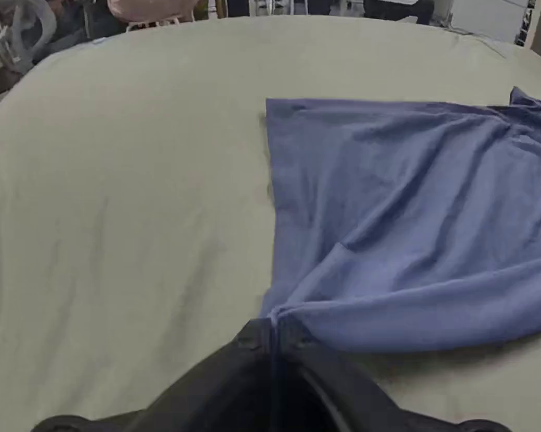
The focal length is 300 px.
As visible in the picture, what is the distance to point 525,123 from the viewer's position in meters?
0.388

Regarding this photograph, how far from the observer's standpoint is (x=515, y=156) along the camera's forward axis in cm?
34.7

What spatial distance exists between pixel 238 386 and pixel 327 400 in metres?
0.026

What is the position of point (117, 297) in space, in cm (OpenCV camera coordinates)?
(-13.8, 7.5, 23.9)

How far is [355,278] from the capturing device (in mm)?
243

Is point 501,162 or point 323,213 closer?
point 323,213

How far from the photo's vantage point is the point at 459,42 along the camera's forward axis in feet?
2.377

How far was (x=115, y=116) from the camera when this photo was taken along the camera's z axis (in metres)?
0.440

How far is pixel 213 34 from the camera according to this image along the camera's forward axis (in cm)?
70.4

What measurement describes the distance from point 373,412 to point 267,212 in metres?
0.245

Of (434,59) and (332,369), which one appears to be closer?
(332,369)

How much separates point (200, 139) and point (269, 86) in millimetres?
176

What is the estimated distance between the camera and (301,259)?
25.4 cm

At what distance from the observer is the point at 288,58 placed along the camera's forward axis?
0.561 m

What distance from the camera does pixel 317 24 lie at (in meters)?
0.747

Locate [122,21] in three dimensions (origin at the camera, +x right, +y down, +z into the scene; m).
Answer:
(-0.666, -0.862, 1.023)

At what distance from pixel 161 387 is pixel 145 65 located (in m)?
0.644

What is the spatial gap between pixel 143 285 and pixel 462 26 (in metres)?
3.618

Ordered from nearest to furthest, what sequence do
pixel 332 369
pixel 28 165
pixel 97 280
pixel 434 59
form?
pixel 332 369 < pixel 97 280 < pixel 28 165 < pixel 434 59

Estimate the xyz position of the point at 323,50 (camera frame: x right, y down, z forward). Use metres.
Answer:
(0.121, -0.374, 0.595)

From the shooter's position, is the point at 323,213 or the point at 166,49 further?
the point at 166,49

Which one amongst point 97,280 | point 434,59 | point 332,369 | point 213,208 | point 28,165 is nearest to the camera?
point 332,369

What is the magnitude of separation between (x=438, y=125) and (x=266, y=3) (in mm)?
1948
